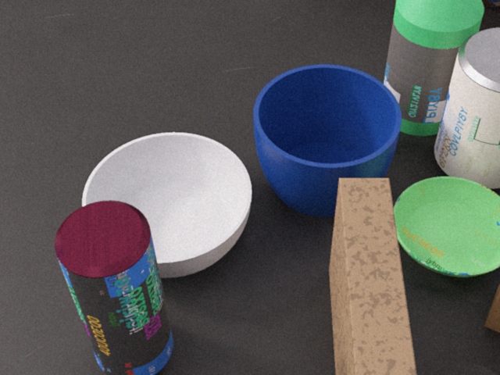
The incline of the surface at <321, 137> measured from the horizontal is 66°.
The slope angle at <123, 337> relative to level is 90°.
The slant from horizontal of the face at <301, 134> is 68°.
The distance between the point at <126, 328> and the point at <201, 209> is 16.4 centimetres.
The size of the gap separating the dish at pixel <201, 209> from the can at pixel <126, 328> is 1.7 centimetres.
